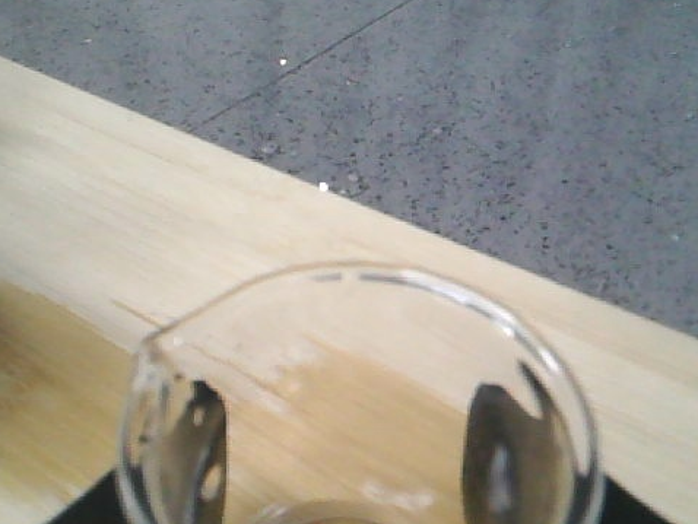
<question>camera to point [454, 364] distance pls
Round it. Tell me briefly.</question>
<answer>Depth: 10 cm.</answer>
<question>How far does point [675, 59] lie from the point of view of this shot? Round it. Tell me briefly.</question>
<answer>34 cm, roughly.</answer>
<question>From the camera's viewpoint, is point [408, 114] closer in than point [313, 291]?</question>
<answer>nope</answer>
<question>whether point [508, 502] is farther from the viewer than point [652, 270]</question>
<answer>nope</answer>
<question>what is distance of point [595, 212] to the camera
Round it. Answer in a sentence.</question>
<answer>I'd estimate 25 cm.</answer>
